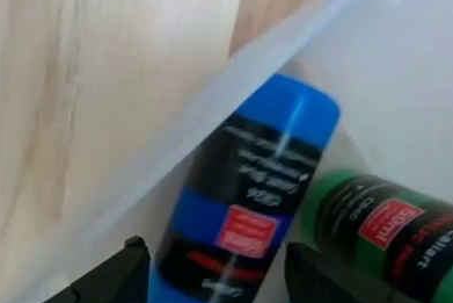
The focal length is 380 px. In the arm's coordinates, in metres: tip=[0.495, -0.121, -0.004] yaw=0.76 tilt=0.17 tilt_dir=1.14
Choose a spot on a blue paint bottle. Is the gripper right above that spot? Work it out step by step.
Blue paint bottle: at (243, 218)
Going straight down, the gripper lands at: (220, 257)
Gap right in the picture ≈ 0.002 m
Gap up in the picture ≈ 0.016 m
Picture right, in the arm's axes = (cos(yaw), sin(yaw)) = (cos(0.76), sin(0.76)) = (0.725, 0.689)
Picture up, in the arm's axes = (-sin(yaw), cos(yaw)) = (-0.689, 0.725)
Move = gap right × picture right + gap up × picture up = 0.002 × (0.725, 0.689) + 0.016 × (-0.689, 0.725) = (-0.010, 0.013) m
Target = tip + move = (0.495, -0.121) + (-0.010, 0.013) = (0.485, -0.108) m
Length of the move = √((-0.010)² + 0.013²) = 0.016 m
Lined up (within 0.02 m)? 0.016 < 0.02, so yes
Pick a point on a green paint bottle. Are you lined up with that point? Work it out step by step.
Green paint bottle: at (415, 249)
Going straight down, the gripper lands at: (220, 257)
Gap right in the picture ≈ 0.036 m
Gap up in the picture ≈ 0.014 m
Picture right, in the arm's axes = (cos(yaw), sin(yaw)) = (cos(0.76), sin(0.76)) = (0.725, 0.689)
Picture up, in the arm's axes = (-sin(yaw), cos(yaw)) = (-0.689, 0.725)
Move = gap right × picture right + gap up × picture up = 0.036 × (0.725, 0.689) + 0.014 × (-0.689, 0.725) = (0.016, 0.035) m
Target = tip + move = (0.495, -0.121) + (0.016, 0.035) = (0.511, -0.086) m
Length of the move = √(0.016² + 0.035²) = 0.038 m
Lined up (within 0.02 m)? 0.038 ≥ 0.02, so no
